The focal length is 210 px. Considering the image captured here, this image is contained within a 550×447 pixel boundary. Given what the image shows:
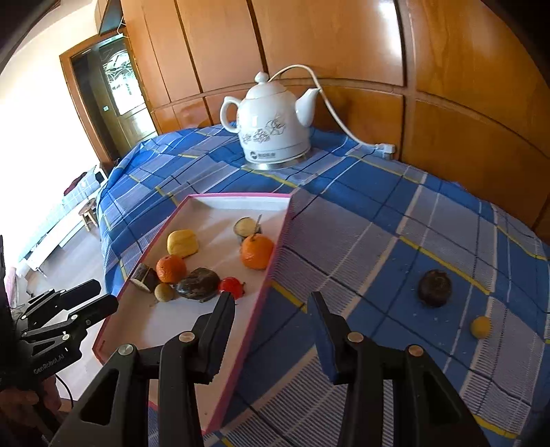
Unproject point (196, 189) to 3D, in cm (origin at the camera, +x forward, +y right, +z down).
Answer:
(41.1, -15.4, -10.5)

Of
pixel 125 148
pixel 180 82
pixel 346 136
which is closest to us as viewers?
pixel 346 136

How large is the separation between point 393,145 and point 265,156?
0.277m

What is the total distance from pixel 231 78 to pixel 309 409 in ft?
2.664

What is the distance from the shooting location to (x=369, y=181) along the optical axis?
12.90 inches

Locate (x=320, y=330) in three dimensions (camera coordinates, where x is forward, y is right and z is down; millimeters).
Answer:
(86, 22, 40)

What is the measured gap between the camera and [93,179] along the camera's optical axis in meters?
1.488

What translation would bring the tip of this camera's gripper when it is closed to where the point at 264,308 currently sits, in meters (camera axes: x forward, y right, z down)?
(0.084, -0.008, 0.035)

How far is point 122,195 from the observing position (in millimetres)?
522

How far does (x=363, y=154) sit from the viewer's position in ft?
1.291

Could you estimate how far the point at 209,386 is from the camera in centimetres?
16.1

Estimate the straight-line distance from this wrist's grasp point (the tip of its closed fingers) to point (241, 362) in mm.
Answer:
83

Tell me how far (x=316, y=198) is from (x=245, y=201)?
0.358ft

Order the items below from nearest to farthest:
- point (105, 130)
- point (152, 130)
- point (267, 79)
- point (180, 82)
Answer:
point (267, 79), point (180, 82), point (105, 130), point (152, 130)

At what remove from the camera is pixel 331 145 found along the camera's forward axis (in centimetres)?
44.8

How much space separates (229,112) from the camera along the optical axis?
0.684m

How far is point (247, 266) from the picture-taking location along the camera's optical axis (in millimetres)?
237

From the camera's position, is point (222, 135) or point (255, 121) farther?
point (222, 135)

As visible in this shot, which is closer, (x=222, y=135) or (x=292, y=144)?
(x=292, y=144)

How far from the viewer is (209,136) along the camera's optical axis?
0.691 m

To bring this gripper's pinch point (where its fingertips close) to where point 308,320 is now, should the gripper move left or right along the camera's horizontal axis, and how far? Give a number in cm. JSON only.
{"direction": "right", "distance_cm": 3.6}

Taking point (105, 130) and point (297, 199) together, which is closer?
point (297, 199)

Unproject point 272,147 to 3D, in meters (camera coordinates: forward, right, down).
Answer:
(0.374, 0.003, -0.176)

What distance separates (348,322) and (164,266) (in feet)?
0.707

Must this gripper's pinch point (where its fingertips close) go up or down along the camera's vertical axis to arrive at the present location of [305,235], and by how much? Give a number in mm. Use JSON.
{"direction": "up", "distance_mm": 43}

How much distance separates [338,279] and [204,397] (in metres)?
0.189

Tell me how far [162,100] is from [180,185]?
1.004 meters
